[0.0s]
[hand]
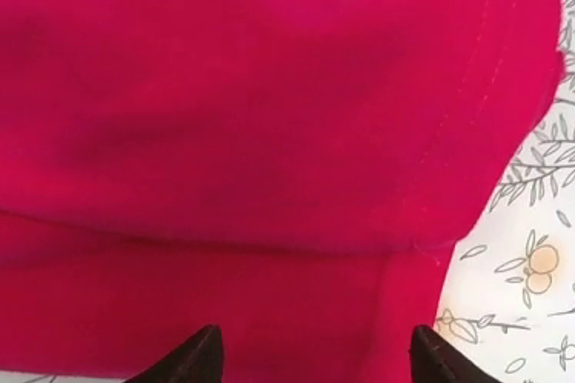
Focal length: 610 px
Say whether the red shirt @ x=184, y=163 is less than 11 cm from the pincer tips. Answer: Yep
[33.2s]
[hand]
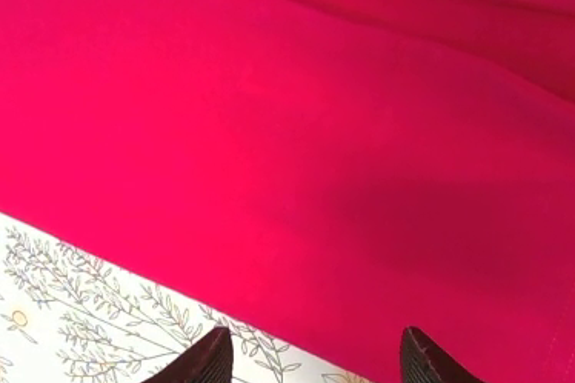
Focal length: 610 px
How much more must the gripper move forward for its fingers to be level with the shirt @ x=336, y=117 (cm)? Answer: About 7.9 cm
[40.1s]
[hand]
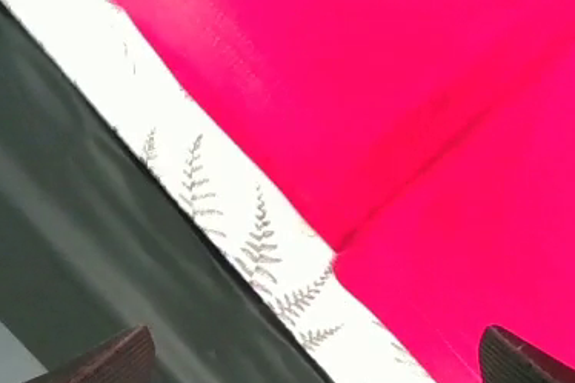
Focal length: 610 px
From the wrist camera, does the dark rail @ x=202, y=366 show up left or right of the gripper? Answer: Left
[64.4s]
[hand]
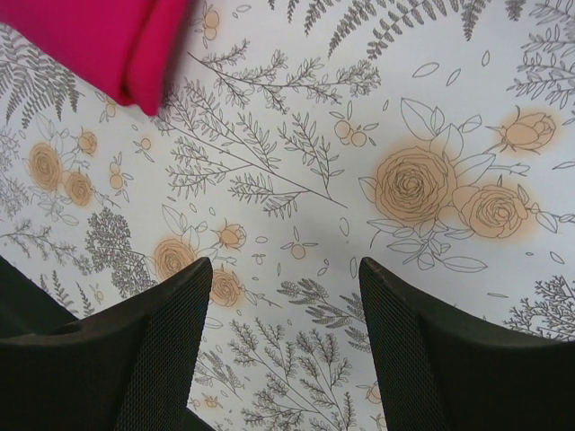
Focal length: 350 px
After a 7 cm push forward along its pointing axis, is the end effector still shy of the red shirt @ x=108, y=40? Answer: Yep
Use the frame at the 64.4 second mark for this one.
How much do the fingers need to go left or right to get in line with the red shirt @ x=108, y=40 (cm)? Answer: Left by 10.5 cm
